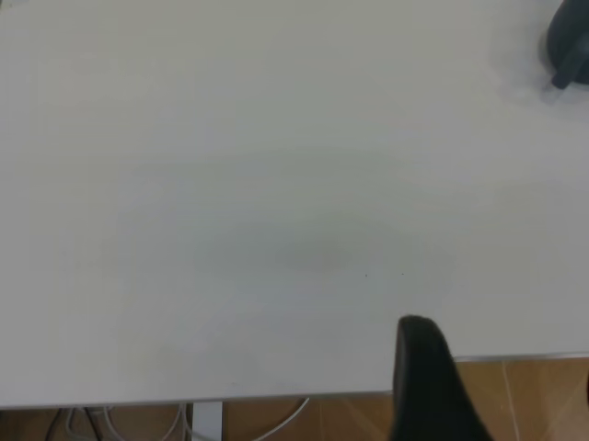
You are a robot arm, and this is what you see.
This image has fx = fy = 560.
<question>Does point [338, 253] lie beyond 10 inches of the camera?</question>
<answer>yep</answer>
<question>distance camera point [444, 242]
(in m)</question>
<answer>It's about 0.493 meters away.</answer>
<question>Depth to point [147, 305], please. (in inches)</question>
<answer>18.5 inches.</answer>
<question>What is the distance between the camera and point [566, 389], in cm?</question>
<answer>125.9 centimeters, roughly.</answer>
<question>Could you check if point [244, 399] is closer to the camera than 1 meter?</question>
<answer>yep</answer>
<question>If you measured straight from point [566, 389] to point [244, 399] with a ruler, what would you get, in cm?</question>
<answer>Close to 105.7 centimeters.</answer>
